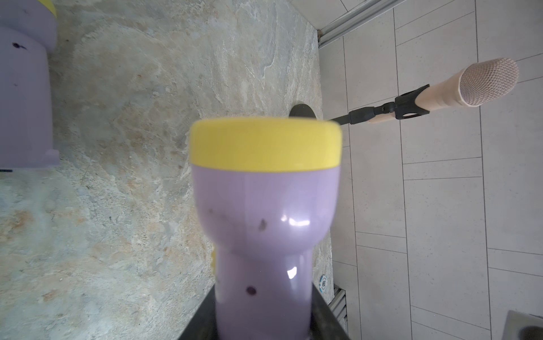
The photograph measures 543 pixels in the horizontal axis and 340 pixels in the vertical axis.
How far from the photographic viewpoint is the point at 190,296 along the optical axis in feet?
0.795

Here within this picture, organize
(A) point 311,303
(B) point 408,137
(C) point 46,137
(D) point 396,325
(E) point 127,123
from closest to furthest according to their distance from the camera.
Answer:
1. (A) point 311,303
2. (C) point 46,137
3. (E) point 127,123
4. (B) point 408,137
5. (D) point 396,325

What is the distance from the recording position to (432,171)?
0.444 metres

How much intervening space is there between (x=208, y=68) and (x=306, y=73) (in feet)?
0.970

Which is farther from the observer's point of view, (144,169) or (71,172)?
(144,169)

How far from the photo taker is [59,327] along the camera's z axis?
161mm

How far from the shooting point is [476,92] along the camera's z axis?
23.7 cm

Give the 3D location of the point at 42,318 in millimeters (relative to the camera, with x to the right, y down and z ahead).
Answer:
(-181, 106, 154)

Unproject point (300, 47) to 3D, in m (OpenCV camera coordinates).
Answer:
(0.090, -0.302, 0.466)

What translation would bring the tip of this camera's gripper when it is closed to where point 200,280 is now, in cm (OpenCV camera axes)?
(-8.4, 7.5, 15.7)

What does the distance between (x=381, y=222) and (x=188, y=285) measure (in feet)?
1.653

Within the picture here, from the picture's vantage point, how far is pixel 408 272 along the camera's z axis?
492mm

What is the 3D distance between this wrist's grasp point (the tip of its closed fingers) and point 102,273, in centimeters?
18.1

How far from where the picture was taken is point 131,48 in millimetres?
207

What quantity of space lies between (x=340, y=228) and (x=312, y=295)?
567mm

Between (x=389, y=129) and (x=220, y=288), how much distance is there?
1.869 feet

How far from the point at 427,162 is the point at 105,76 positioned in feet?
1.998

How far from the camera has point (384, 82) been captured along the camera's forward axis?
0.497 meters

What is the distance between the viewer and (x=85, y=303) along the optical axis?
0.567ft

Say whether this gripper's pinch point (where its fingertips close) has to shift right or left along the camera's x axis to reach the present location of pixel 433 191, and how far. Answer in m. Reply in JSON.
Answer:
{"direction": "right", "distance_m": 0.400}

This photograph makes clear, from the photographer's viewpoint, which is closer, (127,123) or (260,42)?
(127,123)

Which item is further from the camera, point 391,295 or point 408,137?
point 391,295

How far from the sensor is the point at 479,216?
0.398m

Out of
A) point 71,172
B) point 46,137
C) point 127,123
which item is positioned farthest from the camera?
point 127,123

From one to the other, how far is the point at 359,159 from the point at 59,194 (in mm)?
595

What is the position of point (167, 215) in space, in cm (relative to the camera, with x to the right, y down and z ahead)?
(-11.4, 4.1, 22.6)

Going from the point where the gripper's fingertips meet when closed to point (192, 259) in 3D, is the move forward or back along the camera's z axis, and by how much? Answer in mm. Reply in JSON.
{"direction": "forward", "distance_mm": 150}
